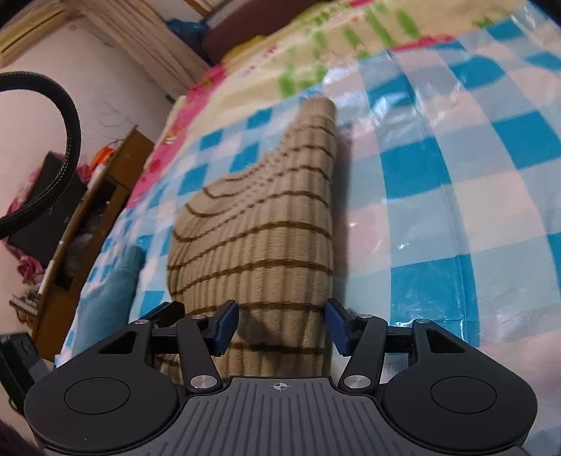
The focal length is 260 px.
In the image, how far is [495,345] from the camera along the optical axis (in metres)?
0.094

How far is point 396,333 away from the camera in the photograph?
0.278 feet

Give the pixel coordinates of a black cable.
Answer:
[66,115]

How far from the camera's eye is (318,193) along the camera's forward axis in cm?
18.5

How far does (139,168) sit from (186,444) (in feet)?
4.978

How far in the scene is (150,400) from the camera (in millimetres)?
46

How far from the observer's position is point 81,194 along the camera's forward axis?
1216 millimetres

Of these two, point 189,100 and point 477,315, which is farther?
point 189,100

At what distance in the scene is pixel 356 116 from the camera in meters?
0.254

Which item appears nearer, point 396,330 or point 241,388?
point 241,388

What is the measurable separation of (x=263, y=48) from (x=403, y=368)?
41.25 inches

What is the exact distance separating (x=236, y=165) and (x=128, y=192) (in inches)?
44.86

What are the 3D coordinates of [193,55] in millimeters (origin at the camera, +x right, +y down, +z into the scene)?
(-724, -1528, 1659)

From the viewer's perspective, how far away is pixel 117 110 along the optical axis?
1608 mm

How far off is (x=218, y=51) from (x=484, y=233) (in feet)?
7.385

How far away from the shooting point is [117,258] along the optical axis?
55.6 cm

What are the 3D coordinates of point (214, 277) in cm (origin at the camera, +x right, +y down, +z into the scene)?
(-4.9, 2.6, 18.7)
